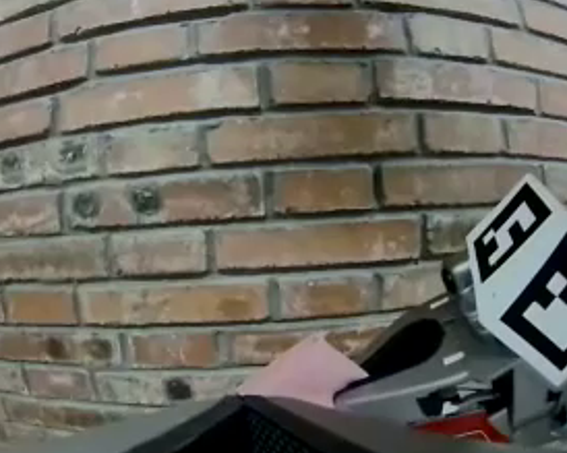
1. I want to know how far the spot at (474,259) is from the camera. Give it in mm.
~181 millimeters.
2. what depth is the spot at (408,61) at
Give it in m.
~0.334 meters.
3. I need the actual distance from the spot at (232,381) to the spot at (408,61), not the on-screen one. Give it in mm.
~432 millimeters.
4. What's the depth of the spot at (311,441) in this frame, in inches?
~2.8 inches.
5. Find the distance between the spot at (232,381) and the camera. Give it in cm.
~35.1 centimeters.
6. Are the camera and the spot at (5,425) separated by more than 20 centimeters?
Yes.
